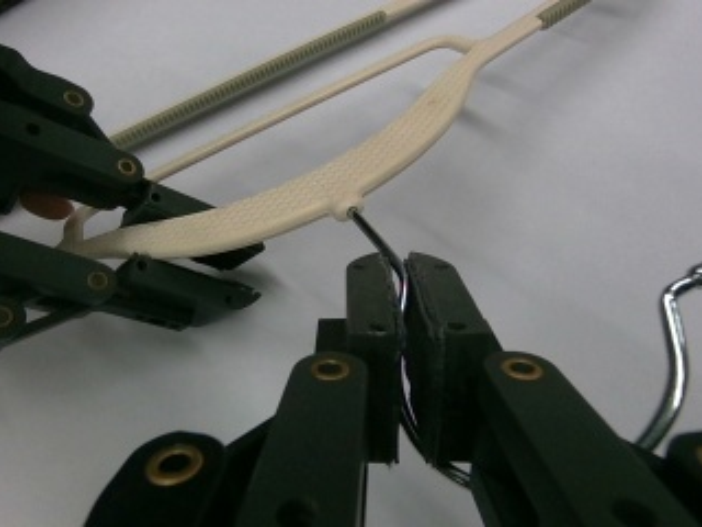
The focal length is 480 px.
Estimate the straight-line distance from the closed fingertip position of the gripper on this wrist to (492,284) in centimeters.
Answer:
5.5

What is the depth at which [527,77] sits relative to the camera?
0.198m

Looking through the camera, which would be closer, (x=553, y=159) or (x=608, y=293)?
(x=608, y=293)

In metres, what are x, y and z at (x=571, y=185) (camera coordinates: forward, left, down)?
(0.169, -0.078, -0.028)

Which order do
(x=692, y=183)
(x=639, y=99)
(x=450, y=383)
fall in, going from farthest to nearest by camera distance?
(x=639, y=99) → (x=692, y=183) → (x=450, y=383)

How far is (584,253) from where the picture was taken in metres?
0.155

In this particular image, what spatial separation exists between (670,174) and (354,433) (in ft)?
0.541

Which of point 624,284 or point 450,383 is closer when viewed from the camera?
point 450,383

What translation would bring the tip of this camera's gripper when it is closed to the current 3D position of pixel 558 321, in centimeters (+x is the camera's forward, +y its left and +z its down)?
(3.3, -5.4, 1.1)

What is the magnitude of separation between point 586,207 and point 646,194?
0.021 meters

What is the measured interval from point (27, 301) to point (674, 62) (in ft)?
0.788

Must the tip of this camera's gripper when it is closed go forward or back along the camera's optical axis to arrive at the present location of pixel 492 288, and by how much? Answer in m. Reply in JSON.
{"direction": "forward", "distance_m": 0.041}

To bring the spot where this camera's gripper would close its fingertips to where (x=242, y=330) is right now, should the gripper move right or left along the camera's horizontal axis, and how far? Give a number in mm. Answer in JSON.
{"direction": "left", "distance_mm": 46}

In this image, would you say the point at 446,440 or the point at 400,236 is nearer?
the point at 446,440

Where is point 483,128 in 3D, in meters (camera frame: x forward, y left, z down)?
(0.188, -0.052, -0.053)

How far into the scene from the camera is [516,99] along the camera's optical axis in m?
0.193

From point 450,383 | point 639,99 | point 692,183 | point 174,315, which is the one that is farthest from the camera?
point 639,99

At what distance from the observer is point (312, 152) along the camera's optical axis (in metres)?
0.194

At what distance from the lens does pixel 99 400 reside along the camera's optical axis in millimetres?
153

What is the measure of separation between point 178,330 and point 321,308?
0.046 m

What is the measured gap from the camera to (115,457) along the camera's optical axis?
5.66 inches

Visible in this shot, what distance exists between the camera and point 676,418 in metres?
0.125

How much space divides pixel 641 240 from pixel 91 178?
0.171 m

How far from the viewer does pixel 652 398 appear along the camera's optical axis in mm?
131

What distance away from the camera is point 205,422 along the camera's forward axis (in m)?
0.145

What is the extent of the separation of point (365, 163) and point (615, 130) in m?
0.126

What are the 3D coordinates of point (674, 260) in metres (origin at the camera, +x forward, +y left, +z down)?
(0.150, -0.103, -0.001)
